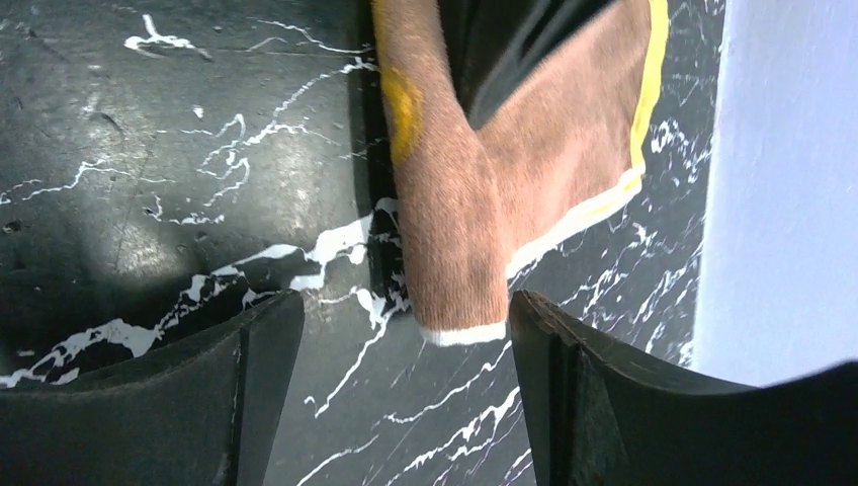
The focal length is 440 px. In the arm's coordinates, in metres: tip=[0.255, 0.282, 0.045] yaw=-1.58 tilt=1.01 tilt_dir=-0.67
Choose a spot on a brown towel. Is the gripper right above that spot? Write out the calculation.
Brown towel: pixel (549, 142)
Spot straight below the gripper: (349, 283)
Gap right in the picture ≈ 0.106 m
Gap up in the picture ≈ 0.059 m
Picture right, in the arm's axes = (cos(yaw), sin(yaw)) = (cos(-1.58), sin(-1.58)) = (-0.009, -1.000)
Picture up, in the arm's axes = (-sin(yaw), cos(yaw)) = (1.000, -0.009)
Move = gap right × picture right + gap up × picture up = 0.106 × (-0.009, -1.000) + 0.059 × (1.000, -0.009) = (0.058, -0.107) m
Target = tip + move = (0.255, 0.282) + (0.058, -0.107) = (0.313, 0.175) m
Length of the move = √(0.058² + (-0.107)²) = 0.122 m
Lined up (within 0.02 m)? 0.122 ≥ 0.02, so no
